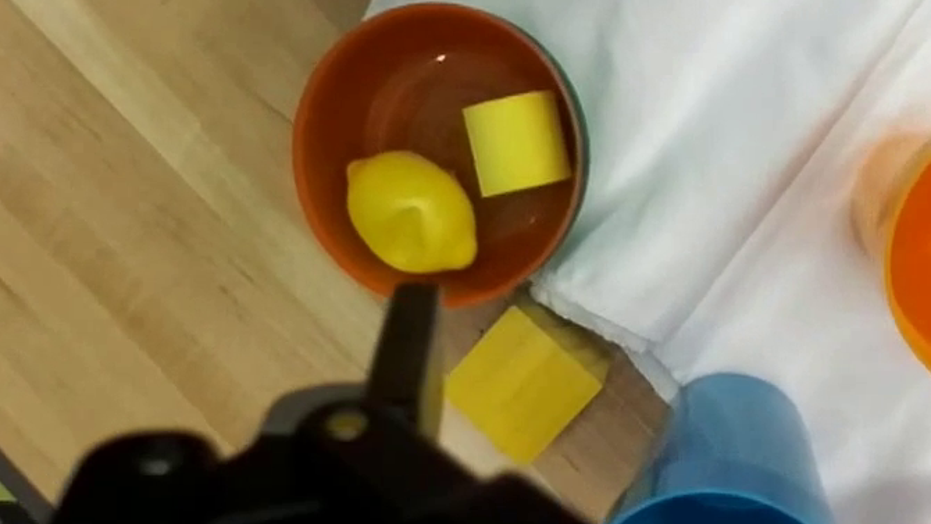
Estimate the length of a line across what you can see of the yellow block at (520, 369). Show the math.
True span ≈ 5.1 cm
Edges: (482, 334), (574, 419)
Span in pixels = √((574 - 482)² + (419 - 334)²) = 125 px
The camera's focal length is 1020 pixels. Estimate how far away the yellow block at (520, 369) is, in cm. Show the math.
Depth = focal length · true span / span in pixels = 1020 · 5.1 / 125 = 41.6 cm
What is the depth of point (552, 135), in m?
0.40
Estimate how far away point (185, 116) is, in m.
0.48
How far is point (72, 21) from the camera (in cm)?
48.7
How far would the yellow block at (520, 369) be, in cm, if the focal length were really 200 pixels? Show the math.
Depth = focal length · true span / span in pixels = 200 · 5.1 / 125 = 8.2 cm
